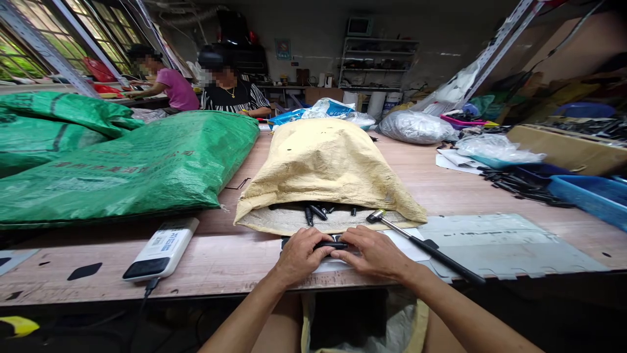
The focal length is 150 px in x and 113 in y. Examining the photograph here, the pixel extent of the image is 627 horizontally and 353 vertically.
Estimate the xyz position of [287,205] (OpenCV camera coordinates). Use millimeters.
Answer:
(-81, 112, 435)

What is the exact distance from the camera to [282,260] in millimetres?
273

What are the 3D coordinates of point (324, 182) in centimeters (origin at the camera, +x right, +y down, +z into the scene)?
(2.5, 2.5, 43.5)

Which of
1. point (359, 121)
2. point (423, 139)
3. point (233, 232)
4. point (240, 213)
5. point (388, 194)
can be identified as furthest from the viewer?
point (359, 121)

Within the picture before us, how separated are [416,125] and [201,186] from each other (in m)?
1.037

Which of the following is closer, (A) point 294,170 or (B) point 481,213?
(A) point 294,170

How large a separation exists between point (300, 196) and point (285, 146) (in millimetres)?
188

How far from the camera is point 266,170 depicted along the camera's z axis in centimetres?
36.6

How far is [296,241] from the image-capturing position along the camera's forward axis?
0.298m

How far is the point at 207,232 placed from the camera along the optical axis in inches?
14.30

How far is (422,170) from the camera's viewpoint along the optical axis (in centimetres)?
66.1

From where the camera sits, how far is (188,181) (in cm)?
33.7

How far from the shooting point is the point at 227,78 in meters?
1.141

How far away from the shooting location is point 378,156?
0.453 meters

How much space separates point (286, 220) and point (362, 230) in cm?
19.3

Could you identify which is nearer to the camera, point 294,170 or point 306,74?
point 294,170

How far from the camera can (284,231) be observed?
0.362m

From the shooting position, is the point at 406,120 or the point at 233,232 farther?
the point at 406,120

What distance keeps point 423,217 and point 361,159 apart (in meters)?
0.256

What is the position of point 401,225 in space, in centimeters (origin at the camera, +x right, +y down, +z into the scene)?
(22.2, 17.1, 39.6)

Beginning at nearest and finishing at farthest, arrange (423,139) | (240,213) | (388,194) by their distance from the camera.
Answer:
(240,213), (388,194), (423,139)

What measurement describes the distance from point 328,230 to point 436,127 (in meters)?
0.919

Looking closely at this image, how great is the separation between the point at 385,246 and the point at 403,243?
116mm
